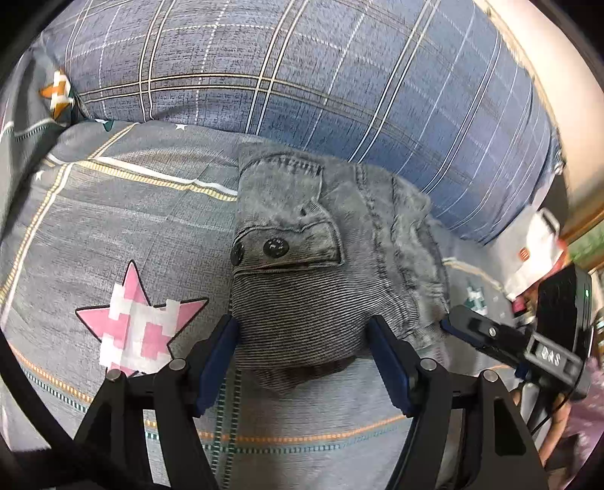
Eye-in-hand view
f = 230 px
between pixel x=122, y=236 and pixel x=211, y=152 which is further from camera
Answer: Pixel x=211, y=152
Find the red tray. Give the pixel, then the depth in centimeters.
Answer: No red tray in view
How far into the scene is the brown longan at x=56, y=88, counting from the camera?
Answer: Not in this picture
